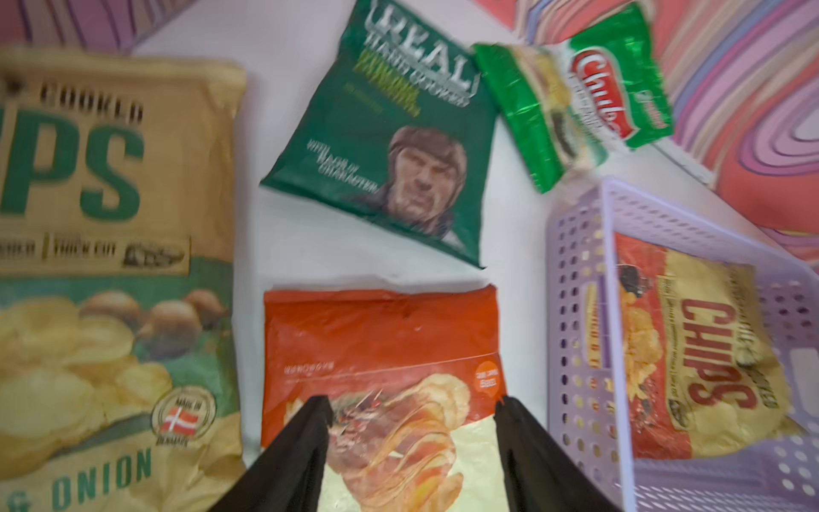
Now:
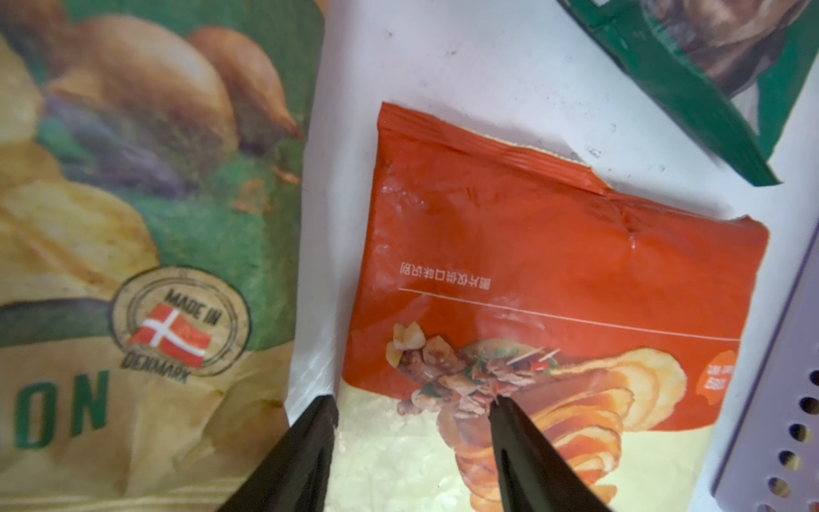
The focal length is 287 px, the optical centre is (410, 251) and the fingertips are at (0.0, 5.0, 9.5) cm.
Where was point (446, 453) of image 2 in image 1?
[337, 480]
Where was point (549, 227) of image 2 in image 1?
[359, 326]
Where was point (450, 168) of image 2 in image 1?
[304, 312]
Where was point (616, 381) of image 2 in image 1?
[425, 398]
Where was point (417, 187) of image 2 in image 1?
[287, 327]
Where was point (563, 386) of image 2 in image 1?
[396, 411]
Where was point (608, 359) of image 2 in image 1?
[414, 386]
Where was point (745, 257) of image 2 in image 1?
[481, 307]
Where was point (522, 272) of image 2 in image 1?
[350, 353]
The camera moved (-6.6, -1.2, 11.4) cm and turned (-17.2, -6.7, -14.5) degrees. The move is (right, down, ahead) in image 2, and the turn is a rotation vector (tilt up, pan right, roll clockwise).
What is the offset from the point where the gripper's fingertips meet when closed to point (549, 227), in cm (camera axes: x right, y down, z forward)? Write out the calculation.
Same point in image 1: (359, 326)
Lens distortion: small
With the camera's turn undone = (359, 326) rotated by (17.2, 6.7, 14.5) degrees = (388, 228)
Shift in x = 388 - 549 = -161 px
Pixels from centre = 388 - 410 = -22 px
Depth = (focal length · move right - pixels from centre · move ahead) / shift = (287 · (-6.6) - (-22) · 11.4) / (-161) = (-1894.2 - (-250.8)) / (-161) = -1643.4 / (-161) = 10.2 cm
Right of the camera = (x - centre x) · depth / focal length = (549 - 410) · 10.2 / 287 = 4.9 cm
Down from the camera = (y - centre y) · depth / focal length = (227 - 251) · 10.2 / 287 = -0.9 cm
Offset = (right, down, depth) - fingertips = (4.9, -0.9, 10.2) - (0.0, 5.0, 9.5) = (4.9, -5.9, 0.7) cm
Would closing now pinch that exact spot? no
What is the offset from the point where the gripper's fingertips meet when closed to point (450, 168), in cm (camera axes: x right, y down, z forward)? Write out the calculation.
Same point in image 1: (304, 312)
Lens distortion: small
With the camera's turn undone = (304, 312) rotated by (17.2, 6.7, 14.5) degrees = (340, 202)
Shift in x = 340 - 450 = -110 px
Pixels from centre = 340 - 410 = -70 px
Depth = (focal length · move right - pixels from centre · move ahead) / shift = (287 · (-6.6) - (-70) · 11.4) / (-110) = (-1894.2 - (-798)) / (-110) = -1096.2 / (-110) = 10.0 cm
Right of the camera ≈ 1.4 cm
Down from the camera ≈ -2.7 cm
Offset = (right, down, depth) - fingertips = (1.4, -2.7, 10.0) - (0.0, 5.0, 9.5) = (1.4, -7.7, 0.5) cm
Would closing now pinch that exact spot? no
